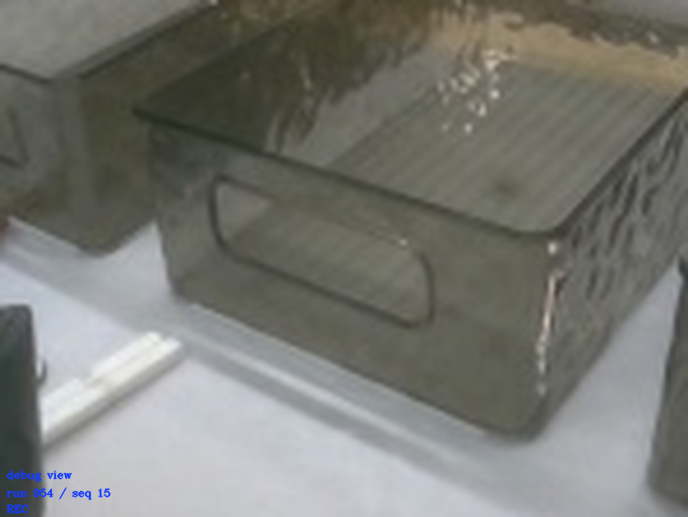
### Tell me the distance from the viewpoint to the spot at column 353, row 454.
roughly 30.5 cm

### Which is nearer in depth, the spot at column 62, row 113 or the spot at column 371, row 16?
the spot at column 62, row 113

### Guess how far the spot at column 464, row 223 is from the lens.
roughly 27.1 cm

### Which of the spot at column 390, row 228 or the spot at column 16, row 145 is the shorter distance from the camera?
the spot at column 390, row 228

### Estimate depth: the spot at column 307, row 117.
roughly 41.9 cm

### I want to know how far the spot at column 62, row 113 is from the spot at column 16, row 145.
roughly 3.8 cm

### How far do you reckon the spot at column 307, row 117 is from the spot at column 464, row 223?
roughly 16.3 cm

